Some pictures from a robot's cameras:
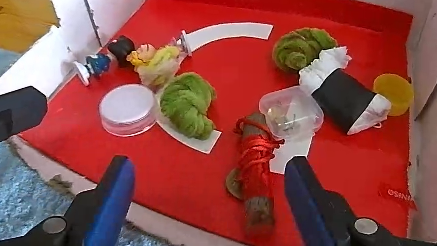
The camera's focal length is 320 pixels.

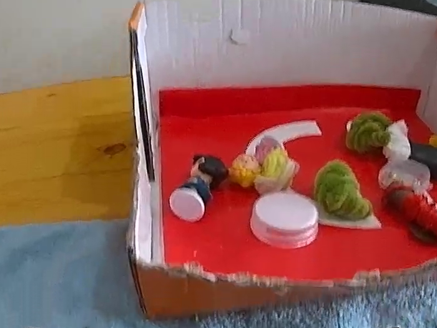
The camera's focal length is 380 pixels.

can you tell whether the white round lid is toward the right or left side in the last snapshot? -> Right
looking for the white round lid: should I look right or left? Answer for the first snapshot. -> Left
